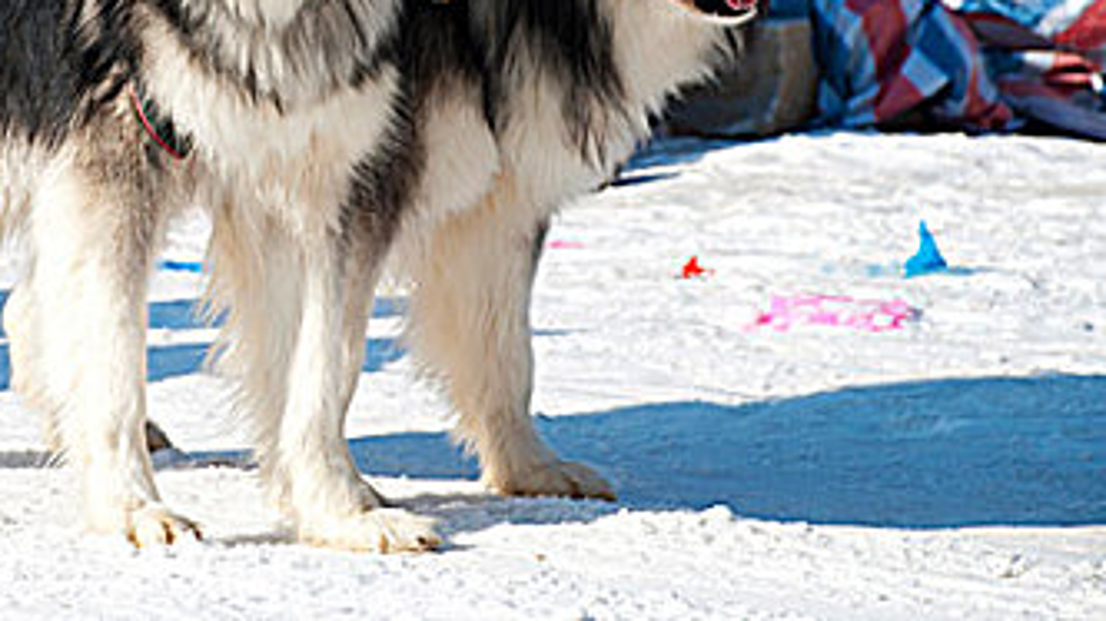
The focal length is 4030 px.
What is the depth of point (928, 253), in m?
11.172
